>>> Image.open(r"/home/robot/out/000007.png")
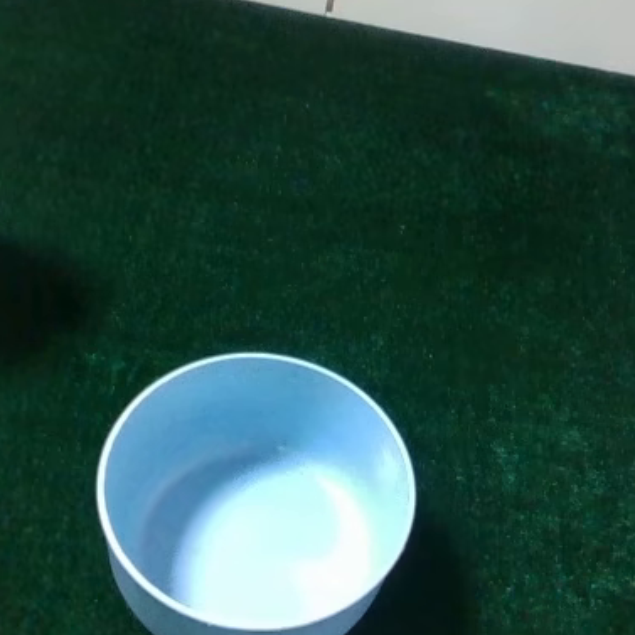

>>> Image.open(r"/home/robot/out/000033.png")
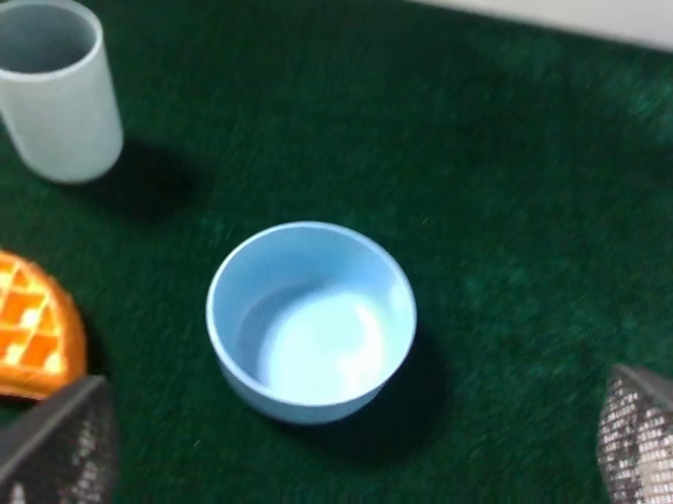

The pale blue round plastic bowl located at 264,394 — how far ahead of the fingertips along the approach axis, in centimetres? 17.1 centimeters
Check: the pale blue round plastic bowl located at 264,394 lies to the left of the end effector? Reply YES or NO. YES
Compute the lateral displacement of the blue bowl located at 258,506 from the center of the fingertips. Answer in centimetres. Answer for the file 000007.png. 3.6 centimeters to the left
